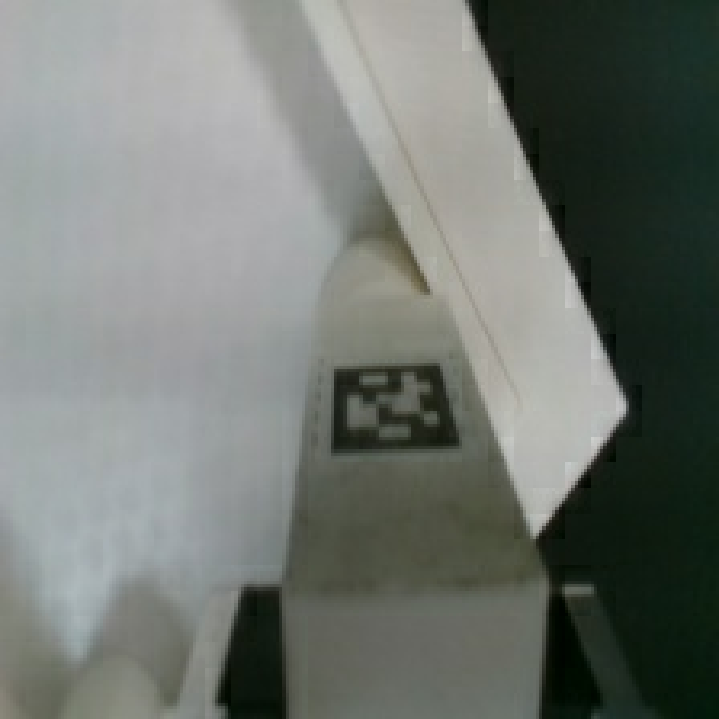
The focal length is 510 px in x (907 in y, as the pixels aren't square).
From the slab at (146, 290) to the leg at (393, 450) it is 9.6 centimetres.
Seen from the camera, the leg at (393, 450) lies at a depth of 7.8 centimetres.
The surface at (528, 572) and the surface at (380, 598) are 1.9 centimetres apart.
The depth of the slab at (146, 290) is 14.5 centimetres.
From the look of it, the surface at (380, 598) is 6.1 centimetres from the camera.
